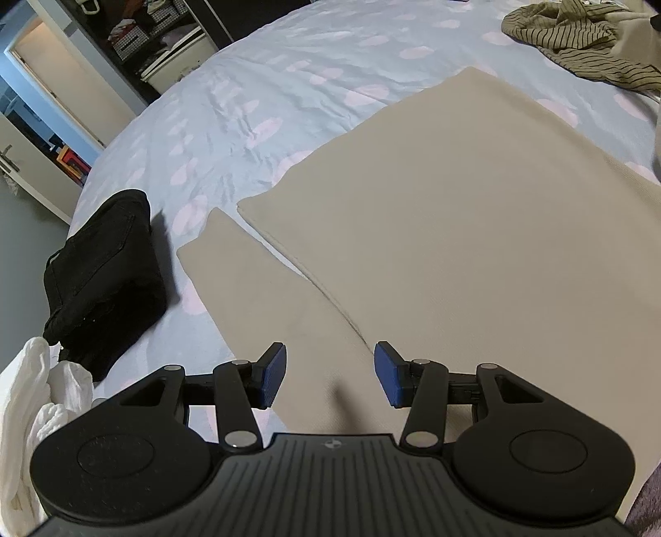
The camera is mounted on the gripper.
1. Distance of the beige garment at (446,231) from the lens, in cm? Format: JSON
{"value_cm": 27.1}
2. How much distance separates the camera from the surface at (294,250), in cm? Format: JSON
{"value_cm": 32.5}
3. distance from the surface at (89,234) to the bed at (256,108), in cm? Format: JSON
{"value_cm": 39.7}
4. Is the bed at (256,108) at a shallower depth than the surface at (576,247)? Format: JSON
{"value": false}
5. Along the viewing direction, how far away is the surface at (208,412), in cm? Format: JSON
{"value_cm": 27.4}
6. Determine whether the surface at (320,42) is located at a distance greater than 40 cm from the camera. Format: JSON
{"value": true}
